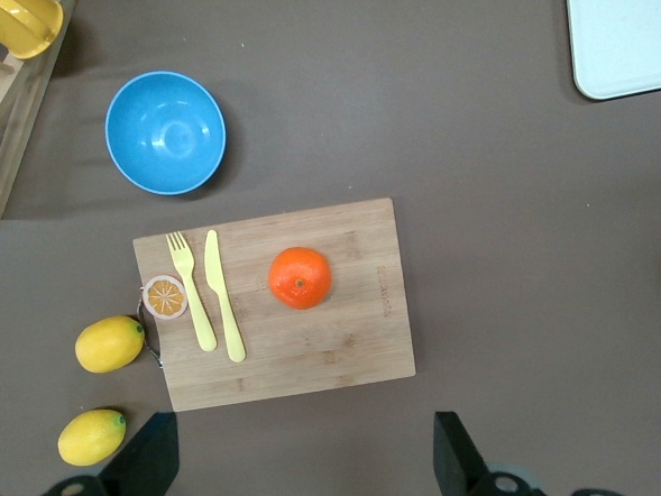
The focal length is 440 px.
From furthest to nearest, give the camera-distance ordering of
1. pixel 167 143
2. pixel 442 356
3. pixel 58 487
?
pixel 442 356
pixel 167 143
pixel 58 487

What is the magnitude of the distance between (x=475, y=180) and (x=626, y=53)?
0.234m

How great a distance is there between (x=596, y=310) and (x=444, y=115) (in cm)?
32.9

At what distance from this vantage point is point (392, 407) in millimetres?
589

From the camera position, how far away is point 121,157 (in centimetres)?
49.8

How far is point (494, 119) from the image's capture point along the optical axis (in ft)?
1.769

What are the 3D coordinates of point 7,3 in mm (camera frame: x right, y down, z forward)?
(-309, -233, 423)

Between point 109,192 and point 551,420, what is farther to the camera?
point 551,420

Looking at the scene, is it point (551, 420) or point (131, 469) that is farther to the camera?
point (551, 420)

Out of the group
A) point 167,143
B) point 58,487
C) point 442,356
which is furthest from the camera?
point 442,356

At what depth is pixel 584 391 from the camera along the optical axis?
1.924 feet

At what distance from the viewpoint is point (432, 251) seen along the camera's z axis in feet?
1.840

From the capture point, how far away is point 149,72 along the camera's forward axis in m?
0.479

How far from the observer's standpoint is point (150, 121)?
519mm

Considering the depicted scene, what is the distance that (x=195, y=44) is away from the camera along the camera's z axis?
528 mm

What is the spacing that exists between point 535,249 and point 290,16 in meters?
0.423

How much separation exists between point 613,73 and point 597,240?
20.6 cm

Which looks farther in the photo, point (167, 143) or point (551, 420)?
point (551, 420)

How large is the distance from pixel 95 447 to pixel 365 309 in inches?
15.16

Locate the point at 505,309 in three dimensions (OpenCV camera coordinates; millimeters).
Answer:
(232, 81, 571)

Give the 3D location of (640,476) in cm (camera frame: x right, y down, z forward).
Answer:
(44.2, 32.6, 60.4)

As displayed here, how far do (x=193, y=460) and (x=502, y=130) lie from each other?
605mm

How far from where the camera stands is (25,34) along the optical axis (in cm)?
44.9
